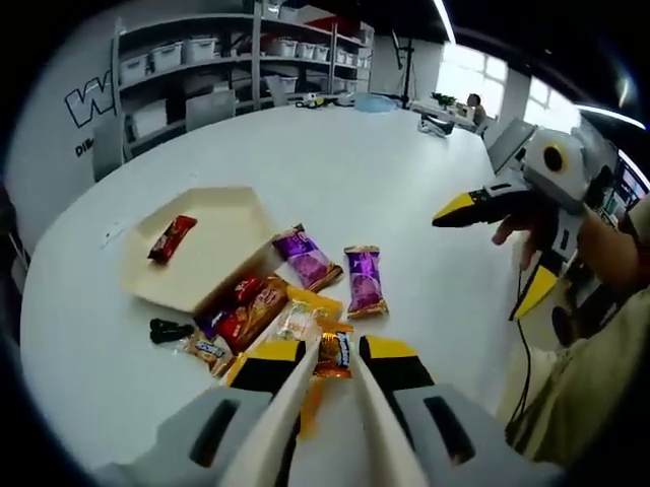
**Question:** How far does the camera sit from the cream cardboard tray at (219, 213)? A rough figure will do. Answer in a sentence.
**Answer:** The camera is 11 inches from the cream cardboard tray at (219, 213).

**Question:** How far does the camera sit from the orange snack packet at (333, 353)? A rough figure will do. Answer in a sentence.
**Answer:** The camera is 5 inches from the orange snack packet at (333, 353).

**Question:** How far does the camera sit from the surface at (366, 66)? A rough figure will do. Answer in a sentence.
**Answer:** The camera is 123 inches from the surface at (366, 66).

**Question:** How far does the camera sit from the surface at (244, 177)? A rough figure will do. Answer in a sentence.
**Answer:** The camera is 15 inches from the surface at (244, 177).

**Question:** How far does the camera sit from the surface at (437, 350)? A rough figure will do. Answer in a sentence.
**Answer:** The camera is 6 inches from the surface at (437, 350).

